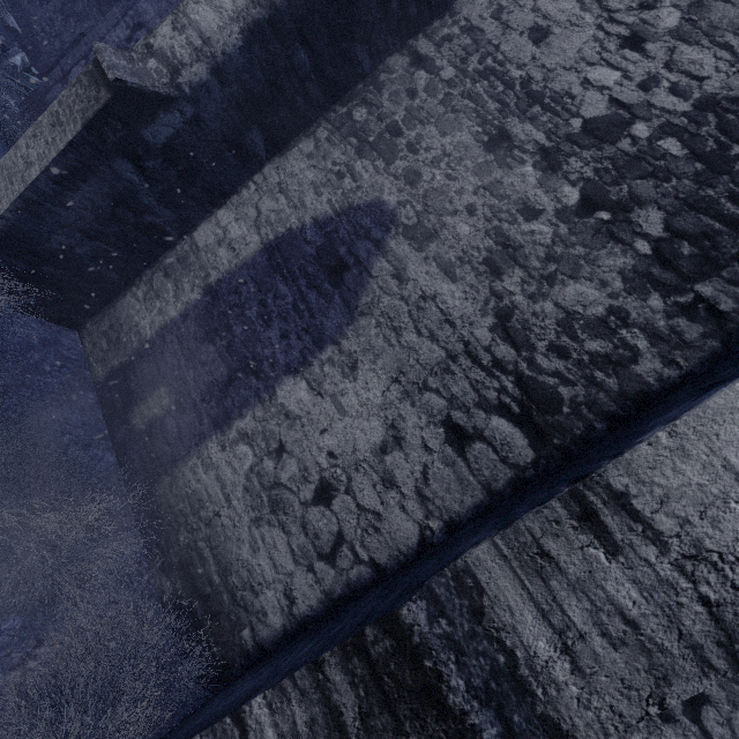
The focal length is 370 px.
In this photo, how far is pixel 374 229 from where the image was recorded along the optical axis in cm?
309

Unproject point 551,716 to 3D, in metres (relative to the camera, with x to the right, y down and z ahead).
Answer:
(0.57, 1.09, 1.16)

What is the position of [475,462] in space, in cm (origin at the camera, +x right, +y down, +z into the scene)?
(69, 61, 241)

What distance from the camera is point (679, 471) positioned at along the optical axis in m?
1.19

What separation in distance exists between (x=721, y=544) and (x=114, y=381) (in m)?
4.44

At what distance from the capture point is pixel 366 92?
3.47 m

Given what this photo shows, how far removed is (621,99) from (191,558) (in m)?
4.72

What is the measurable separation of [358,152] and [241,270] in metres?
1.51

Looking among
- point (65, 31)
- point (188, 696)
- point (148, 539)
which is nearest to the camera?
point (188, 696)

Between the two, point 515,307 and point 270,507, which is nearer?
point 515,307

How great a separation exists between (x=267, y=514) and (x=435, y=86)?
3845 mm

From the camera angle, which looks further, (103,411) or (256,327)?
(103,411)

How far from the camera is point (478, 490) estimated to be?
237cm

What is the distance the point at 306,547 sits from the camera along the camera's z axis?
2.65m

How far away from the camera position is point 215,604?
9.12 feet

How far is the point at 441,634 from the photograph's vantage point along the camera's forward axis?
120cm

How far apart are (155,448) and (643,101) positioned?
15.4ft

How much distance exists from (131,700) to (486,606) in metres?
2.27

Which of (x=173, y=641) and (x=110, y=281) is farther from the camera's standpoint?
(x=110, y=281)

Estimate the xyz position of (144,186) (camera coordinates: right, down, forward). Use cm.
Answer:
(-199, -162, 328)

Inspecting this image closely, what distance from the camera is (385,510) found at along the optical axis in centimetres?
253

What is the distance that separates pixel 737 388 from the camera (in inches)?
47.0

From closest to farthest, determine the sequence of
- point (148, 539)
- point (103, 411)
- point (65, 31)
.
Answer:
point (148, 539)
point (103, 411)
point (65, 31)
